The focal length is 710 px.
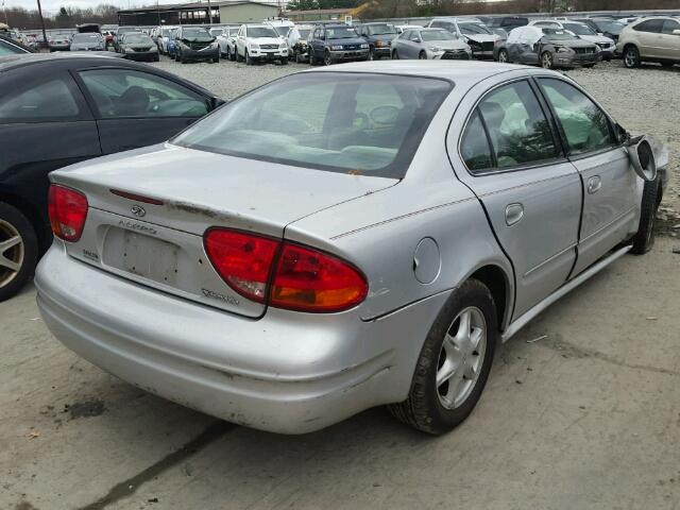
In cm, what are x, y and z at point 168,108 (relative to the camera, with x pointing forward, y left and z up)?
(564, 136, 116)

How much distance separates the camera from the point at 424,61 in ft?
13.8

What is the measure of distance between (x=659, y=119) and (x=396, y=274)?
10785 millimetres

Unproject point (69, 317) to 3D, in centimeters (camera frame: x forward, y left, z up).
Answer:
(293, 111, -26)

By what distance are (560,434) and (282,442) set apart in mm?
1221

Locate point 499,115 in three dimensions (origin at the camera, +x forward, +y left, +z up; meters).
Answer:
(3.48, -0.78, 0.68)

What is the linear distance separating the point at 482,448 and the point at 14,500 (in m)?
1.88

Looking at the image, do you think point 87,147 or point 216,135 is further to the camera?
point 87,147

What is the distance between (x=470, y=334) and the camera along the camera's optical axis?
10.2 ft

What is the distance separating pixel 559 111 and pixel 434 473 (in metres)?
2.21

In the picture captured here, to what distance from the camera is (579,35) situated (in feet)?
81.3

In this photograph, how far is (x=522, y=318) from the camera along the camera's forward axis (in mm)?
3590

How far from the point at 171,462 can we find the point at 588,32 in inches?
1024

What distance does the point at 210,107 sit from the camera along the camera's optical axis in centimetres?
585

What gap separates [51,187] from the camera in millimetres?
3178

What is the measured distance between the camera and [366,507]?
267 cm

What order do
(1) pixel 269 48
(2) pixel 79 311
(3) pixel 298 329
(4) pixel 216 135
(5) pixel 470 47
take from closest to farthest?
1. (3) pixel 298 329
2. (2) pixel 79 311
3. (4) pixel 216 135
4. (5) pixel 470 47
5. (1) pixel 269 48

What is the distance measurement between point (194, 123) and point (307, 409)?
6.55 ft

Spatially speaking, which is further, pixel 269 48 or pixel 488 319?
pixel 269 48

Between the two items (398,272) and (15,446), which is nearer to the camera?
(398,272)

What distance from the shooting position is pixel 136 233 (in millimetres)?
2775

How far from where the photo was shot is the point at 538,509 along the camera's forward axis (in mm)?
2641

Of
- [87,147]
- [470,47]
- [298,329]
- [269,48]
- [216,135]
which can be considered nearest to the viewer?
[298,329]
